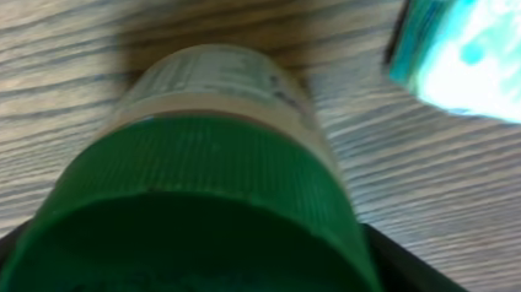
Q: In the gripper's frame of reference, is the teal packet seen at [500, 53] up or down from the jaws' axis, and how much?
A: Go 4.0 centimetres up.
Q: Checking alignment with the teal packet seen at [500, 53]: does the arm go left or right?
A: Right, no doubt.
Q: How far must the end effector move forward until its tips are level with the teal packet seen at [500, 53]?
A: About 2.3 centimetres along the axis.
